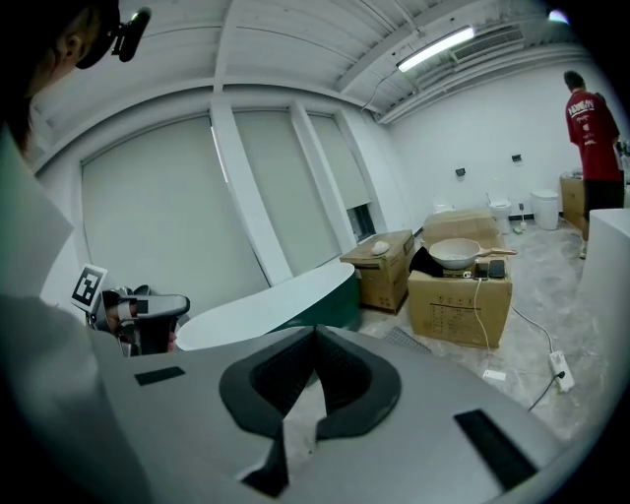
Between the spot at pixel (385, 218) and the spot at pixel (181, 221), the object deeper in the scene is the spot at pixel (385, 218).
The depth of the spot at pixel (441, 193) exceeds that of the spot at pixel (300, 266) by 78 cm.
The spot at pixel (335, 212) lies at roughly 176 cm from the camera.
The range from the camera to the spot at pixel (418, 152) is 236 cm.
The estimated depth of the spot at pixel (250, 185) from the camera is 120 cm.
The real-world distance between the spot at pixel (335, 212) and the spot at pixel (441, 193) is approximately 248 cm.
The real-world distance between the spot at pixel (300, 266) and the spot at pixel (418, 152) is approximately 326 cm.
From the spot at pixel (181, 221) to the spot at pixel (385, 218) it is 253 cm.
